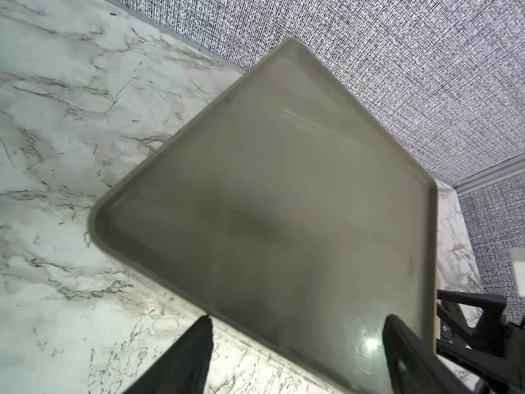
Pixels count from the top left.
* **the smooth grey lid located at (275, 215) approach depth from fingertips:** 5 centimeters.
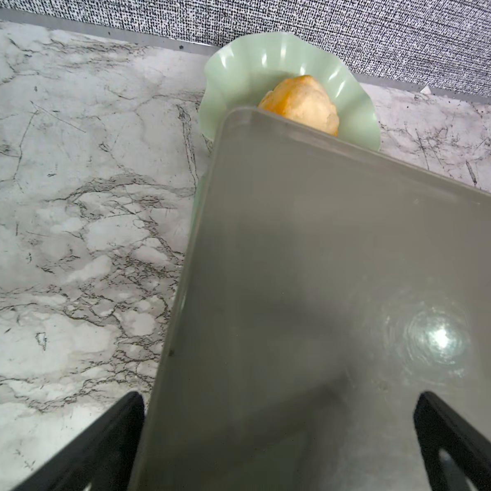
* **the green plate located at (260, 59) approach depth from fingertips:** 34 centimeters.
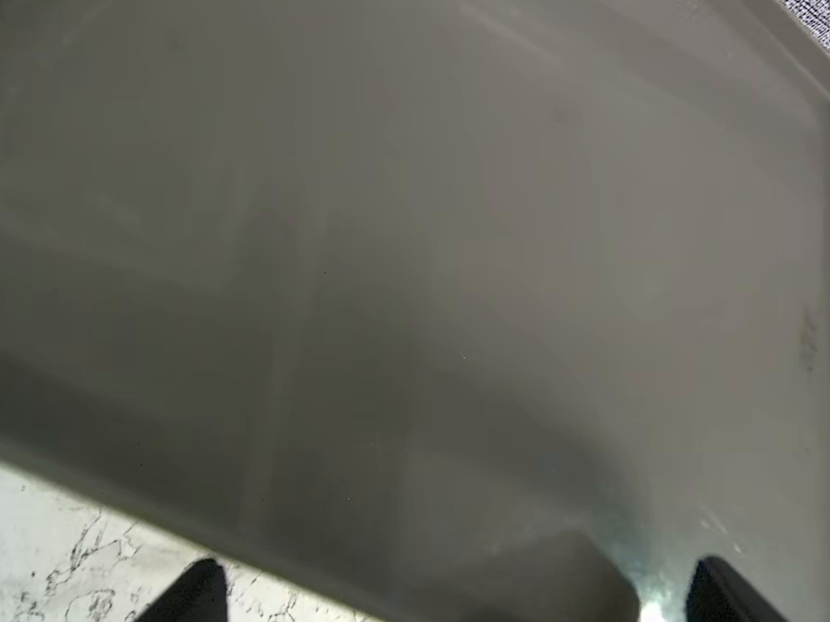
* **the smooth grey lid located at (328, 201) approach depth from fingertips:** 3 centimeters.
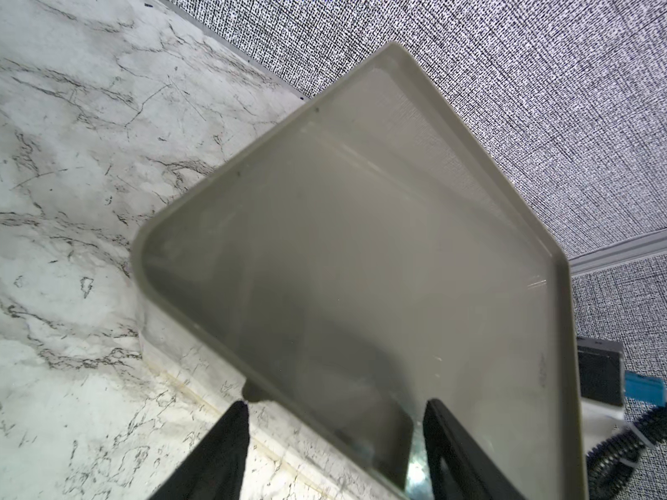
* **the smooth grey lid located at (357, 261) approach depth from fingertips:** 4 centimeters.
